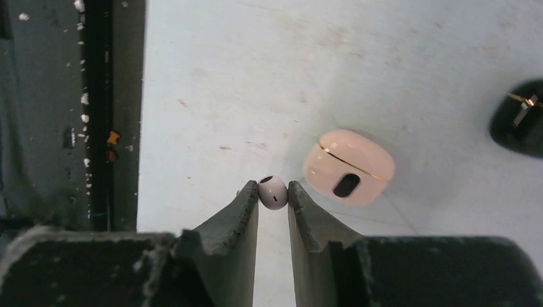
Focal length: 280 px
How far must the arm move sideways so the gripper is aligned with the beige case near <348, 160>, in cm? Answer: 4.4 right
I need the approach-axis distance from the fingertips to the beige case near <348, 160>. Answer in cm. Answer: 1.9
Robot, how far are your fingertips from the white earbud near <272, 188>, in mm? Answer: 9
